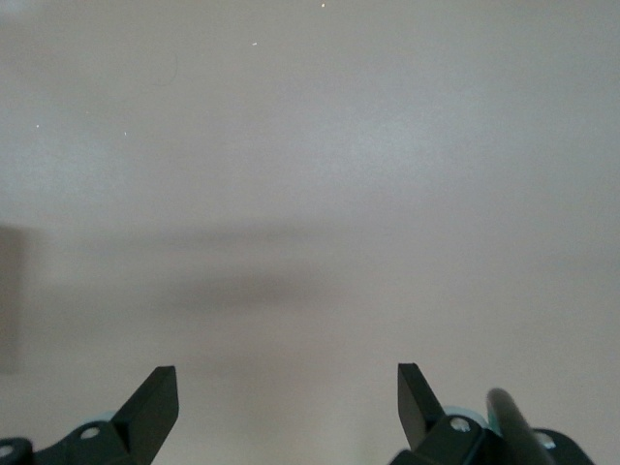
Q: Estimate depth: pixel (573, 93). (in inches) Number only.
A: 21.8
Q: At what distance from the camera does pixel (292, 325) appear? (in inches) Number only.
A: 24.2
Q: Is pixel (258, 46) at less than 40 inches from the camera? Yes or no?
A: Yes.
Q: How far does pixel (450, 289) lie from the point of view of this shot? (in inches) Number only.
A: 23.6
Q: Pixel (513, 278) — depth? (in inches) Number only.
A: 23.4
